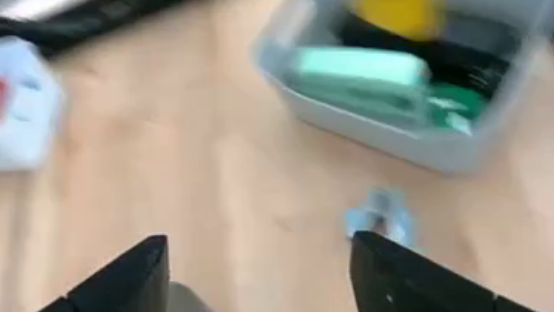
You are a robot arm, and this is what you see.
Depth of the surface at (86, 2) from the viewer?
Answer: around 0.66 m
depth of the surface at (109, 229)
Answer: around 0.49 m
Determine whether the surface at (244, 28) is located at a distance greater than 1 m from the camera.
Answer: no
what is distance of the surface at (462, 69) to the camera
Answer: around 0.40 m
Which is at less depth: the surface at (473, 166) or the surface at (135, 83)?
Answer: the surface at (473, 166)
